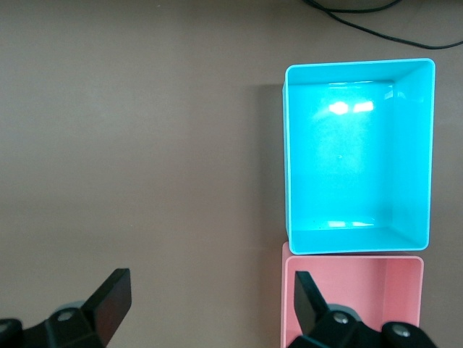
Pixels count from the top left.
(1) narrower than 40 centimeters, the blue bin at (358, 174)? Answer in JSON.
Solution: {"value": true}
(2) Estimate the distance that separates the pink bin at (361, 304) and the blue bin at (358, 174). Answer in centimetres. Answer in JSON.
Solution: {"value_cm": 28.1}
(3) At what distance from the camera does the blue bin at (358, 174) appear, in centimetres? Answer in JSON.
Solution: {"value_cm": 56.9}
